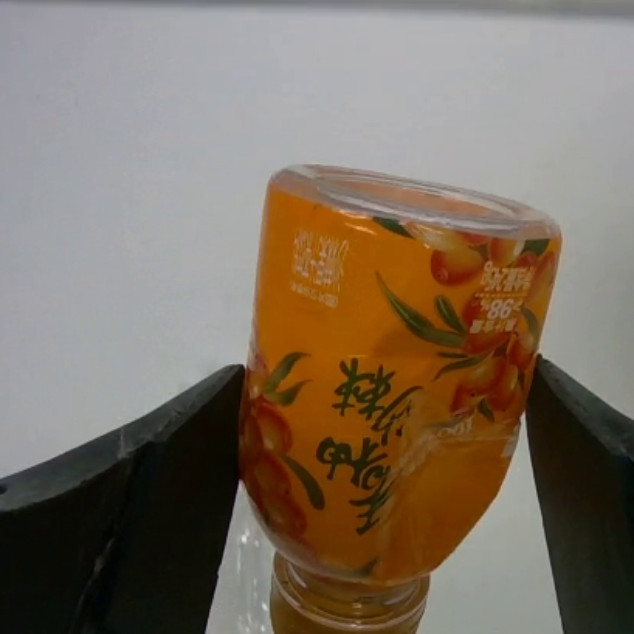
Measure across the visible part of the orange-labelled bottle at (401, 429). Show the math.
Physical size ~ 5.8 cm
Edge pixels: (242, 402), (514, 449)
Size in pixels = sqrt((514 - 242)**2 + (449 - 402)**2) = 276 px
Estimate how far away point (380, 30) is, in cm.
60.5
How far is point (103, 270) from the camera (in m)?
0.538
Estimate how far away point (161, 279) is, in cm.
52.2
